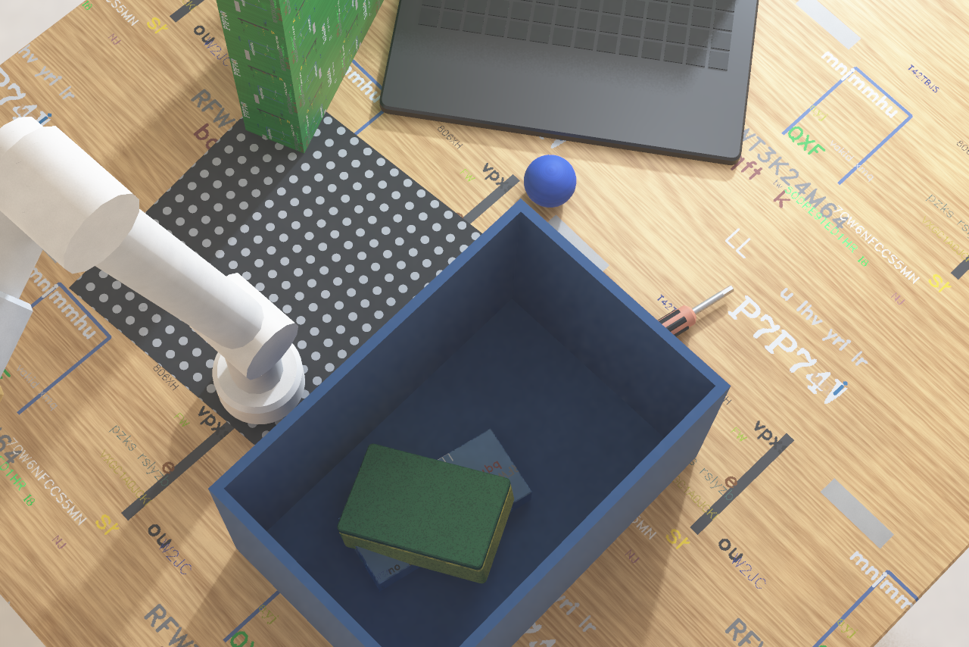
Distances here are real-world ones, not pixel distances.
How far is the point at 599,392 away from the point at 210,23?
46.2 centimetres

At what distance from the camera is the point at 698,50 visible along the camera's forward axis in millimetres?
1454

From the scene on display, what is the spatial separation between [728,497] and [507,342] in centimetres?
21.1

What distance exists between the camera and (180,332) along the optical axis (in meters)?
1.367

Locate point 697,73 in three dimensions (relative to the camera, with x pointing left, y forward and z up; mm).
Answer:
(-179, 1447, 209)

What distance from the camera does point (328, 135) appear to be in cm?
143.1

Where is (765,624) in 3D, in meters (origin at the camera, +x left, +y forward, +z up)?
(-0.211, 1.295, -0.226)

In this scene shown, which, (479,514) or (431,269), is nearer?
(479,514)

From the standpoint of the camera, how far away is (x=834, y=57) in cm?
146.9

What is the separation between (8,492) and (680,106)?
2.040 ft

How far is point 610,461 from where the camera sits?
4.377 ft

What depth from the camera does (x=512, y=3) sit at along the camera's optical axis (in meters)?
1.467

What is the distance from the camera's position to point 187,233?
4.583ft

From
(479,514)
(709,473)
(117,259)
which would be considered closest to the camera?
(117,259)

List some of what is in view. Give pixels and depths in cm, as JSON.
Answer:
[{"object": "ball", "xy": [549, 181], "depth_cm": 137.7}]

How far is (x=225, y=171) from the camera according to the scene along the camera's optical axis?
4.651ft

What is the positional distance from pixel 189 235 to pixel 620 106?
1.215 feet
